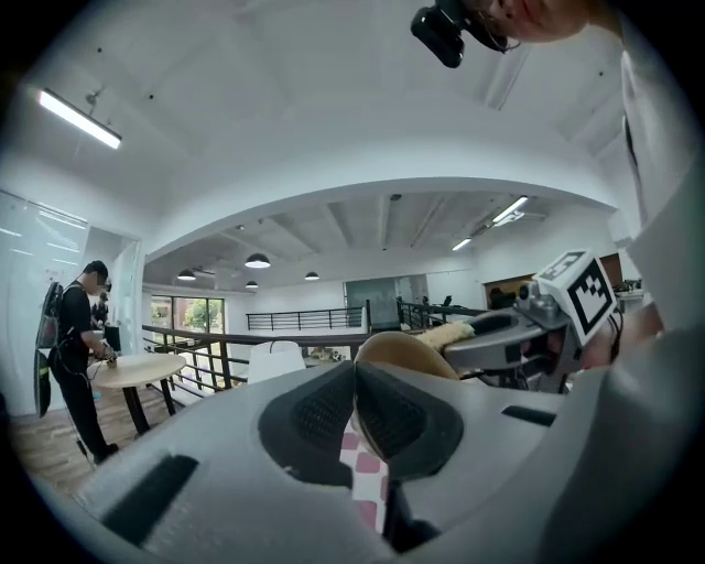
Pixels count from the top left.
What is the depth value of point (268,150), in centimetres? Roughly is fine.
141 cm
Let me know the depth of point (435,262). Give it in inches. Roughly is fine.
245 in
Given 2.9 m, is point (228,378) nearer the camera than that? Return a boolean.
true
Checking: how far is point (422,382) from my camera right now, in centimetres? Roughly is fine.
7 cm
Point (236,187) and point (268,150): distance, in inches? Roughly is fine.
21 in
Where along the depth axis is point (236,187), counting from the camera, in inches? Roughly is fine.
56 in
